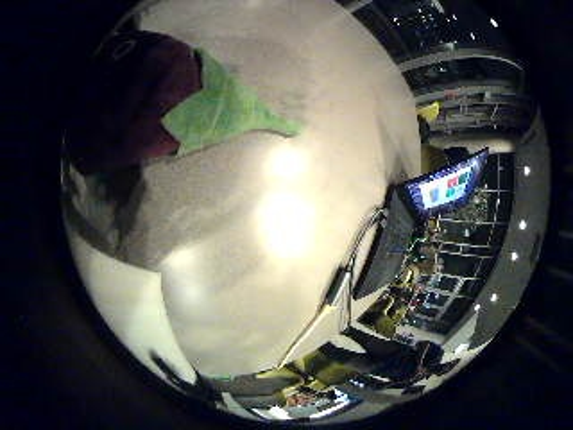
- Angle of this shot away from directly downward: 31 deg
